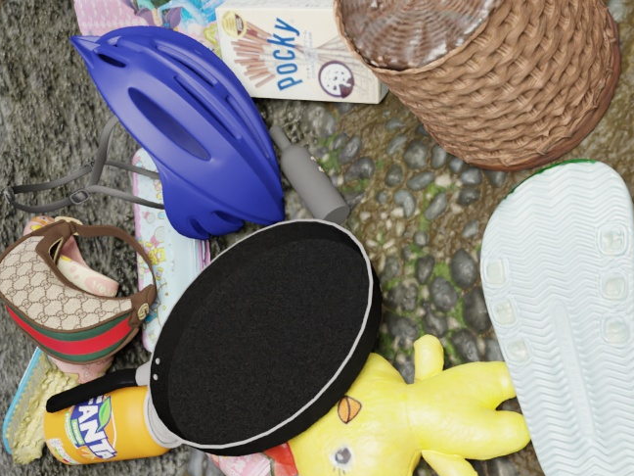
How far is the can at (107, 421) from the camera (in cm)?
90.2
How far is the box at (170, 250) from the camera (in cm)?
89.8
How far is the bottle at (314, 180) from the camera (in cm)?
81.0
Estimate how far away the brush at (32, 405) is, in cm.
99.7
